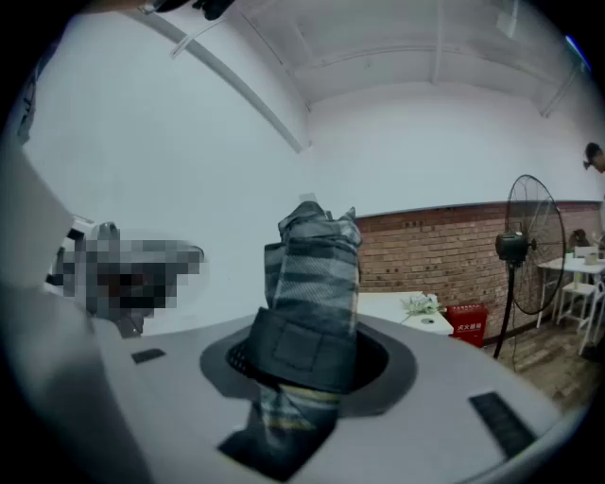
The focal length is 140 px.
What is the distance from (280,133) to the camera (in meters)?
1.07

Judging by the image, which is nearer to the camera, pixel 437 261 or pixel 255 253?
pixel 255 253

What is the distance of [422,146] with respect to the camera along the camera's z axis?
3.189 feet

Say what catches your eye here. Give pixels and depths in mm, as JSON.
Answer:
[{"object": "umbrella", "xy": [317, 274], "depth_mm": 70}, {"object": "table", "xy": [397, 308], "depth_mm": 708}]

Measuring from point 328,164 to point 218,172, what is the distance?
115.8cm

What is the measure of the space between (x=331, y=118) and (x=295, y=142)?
71.9cm

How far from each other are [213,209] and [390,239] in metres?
1.38

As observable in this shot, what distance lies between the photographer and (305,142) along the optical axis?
4.616 ft

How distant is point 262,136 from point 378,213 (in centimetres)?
111.5

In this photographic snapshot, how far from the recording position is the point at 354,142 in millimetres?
1274

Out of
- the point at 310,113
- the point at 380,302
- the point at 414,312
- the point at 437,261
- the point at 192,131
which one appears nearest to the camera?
the point at 192,131

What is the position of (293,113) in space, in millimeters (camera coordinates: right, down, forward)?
(-128, -1331, 1196)

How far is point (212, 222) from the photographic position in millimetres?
519

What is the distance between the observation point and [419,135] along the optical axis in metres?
0.98

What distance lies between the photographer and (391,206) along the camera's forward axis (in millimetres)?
1104

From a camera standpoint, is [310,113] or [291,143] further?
[310,113]

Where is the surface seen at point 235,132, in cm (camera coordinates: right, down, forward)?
(-39.0, -60.6, 63.7)

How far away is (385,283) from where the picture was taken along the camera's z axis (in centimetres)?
121.3
